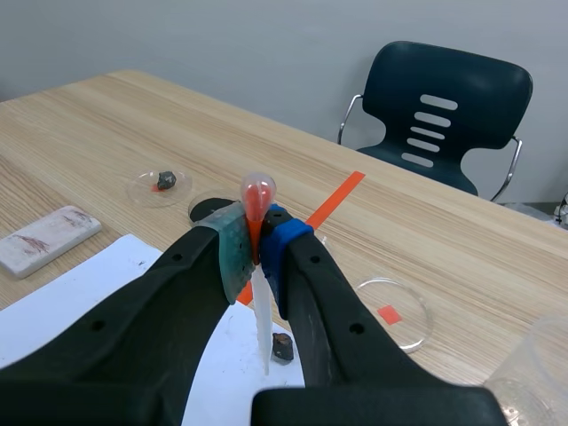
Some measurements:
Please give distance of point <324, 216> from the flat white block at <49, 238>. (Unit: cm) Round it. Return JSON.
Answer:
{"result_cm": 35}
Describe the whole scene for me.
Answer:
A black gripper with teal and blue wrapped fingertips is holding a small dropper with a reddish bulb and a white tip over a light wood table. On the table are white paper, clear round dishes, a strip of red-orange tape, dark stone-like lumps and a pale marbled slab. A dark chair with slots in its back stands on the far side, against a grey wall.
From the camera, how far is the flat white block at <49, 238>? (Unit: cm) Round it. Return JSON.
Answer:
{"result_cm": 41}
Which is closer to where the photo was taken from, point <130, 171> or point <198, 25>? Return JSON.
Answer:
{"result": "point <130, 171>"}
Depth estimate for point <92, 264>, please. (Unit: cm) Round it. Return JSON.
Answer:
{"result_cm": 40}
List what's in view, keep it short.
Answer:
gripper, dropper, table, white paper, clear round dishes, red-orange tape, dark lumps, marbled slab, clear container, chair
